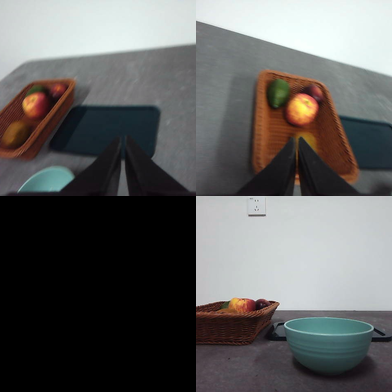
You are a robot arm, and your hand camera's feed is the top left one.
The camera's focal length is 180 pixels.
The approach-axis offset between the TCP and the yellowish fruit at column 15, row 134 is 0.297 m.
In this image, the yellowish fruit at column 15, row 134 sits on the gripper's left.
